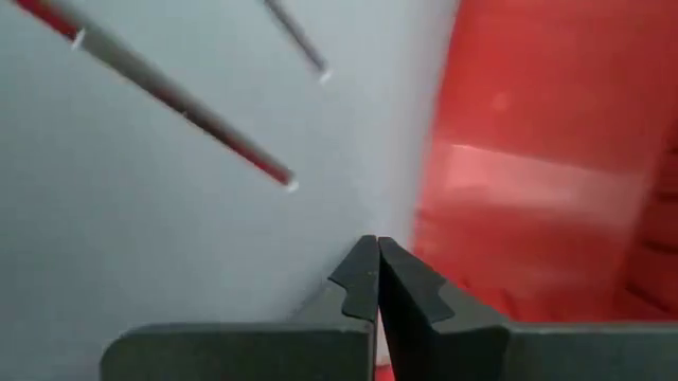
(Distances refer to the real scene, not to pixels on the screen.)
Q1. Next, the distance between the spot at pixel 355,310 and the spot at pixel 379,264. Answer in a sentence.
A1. In the real scene, the spot at pixel 355,310 and the spot at pixel 379,264 are separated by 2.8 cm, point to point.

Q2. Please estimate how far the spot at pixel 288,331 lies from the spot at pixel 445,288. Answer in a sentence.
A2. The distance from the spot at pixel 288,331 to the spot at pixel 445,288 is 4.5 cm.

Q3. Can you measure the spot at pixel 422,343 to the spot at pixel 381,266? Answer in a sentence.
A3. The actual distance between the spot at pixel 422,343 and the spot at pixel 381,266 is close to 2.8 cm.

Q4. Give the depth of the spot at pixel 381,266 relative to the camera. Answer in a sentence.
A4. In camera coordinates, the spot at pixel 381,266 has a depth of 8.8 cm.

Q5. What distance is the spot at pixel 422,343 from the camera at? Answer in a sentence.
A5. Seen from the camera, the spot at pixel 422,343 lies at a depth of 6.1 cm.

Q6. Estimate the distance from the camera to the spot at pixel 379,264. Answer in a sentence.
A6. The estimated depth of the spot at pixel 379,264 from the camera is 8.8 cm.

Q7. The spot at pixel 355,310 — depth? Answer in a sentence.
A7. The spot at pixel 355,310 appears at a camera distance of 6.1 cm.

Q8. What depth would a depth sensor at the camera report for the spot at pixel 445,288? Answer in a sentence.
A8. Relative to the camera, the spot at pixel 445,288 sits at a depth of 7.1 cm.

